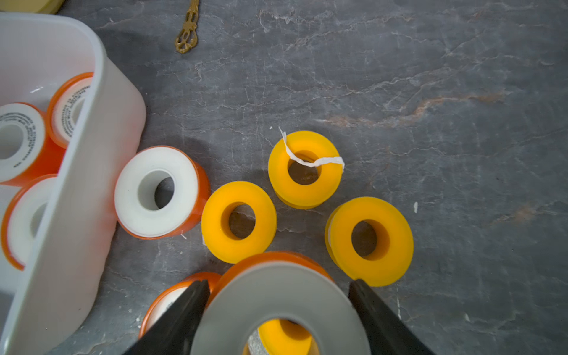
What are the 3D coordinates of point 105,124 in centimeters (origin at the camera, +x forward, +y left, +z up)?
(14.7, 12.8, 3.6)

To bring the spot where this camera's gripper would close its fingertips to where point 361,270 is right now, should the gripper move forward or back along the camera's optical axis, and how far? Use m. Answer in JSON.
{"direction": "forward", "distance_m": 0.044}

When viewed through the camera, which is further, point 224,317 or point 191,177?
point 191,177

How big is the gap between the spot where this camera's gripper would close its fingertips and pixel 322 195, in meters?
0.076

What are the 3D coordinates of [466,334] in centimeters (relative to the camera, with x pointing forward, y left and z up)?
(14.9, -14.2, -11.1)

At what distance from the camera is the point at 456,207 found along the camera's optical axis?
0.551ft

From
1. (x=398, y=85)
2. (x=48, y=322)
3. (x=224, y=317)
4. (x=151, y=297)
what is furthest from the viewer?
(x=398, y=85)

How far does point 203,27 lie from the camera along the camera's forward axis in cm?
22.2

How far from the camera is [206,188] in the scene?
171 millimetres

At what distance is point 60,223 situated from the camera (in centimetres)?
12.4

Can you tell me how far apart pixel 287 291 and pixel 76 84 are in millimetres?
249

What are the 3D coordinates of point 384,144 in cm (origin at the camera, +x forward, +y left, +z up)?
(18.3, -9.8, 2.8)

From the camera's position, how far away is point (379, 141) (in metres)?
0.184

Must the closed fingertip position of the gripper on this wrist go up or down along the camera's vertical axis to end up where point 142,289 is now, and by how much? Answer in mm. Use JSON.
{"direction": "down", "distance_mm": 39}

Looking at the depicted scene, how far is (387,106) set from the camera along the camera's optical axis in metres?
0.190

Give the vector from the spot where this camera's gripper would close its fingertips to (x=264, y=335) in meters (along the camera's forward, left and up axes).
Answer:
(0.039, 0.010, -0.050)

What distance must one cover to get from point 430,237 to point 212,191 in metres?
0.191

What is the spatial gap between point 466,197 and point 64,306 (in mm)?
316

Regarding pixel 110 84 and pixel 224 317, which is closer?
pixel 224 317

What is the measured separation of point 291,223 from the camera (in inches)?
6.82

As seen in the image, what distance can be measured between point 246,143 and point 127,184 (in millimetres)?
103

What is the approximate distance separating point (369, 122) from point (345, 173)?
0.172 feet

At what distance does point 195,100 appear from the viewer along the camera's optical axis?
0.204 m

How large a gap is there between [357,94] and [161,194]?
0.682ft

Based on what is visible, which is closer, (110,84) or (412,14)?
(110,84)

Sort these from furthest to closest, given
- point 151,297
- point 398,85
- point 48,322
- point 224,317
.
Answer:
point 398,85
point 151,297
point 48,322
point 224,317

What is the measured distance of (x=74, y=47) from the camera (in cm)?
16.8
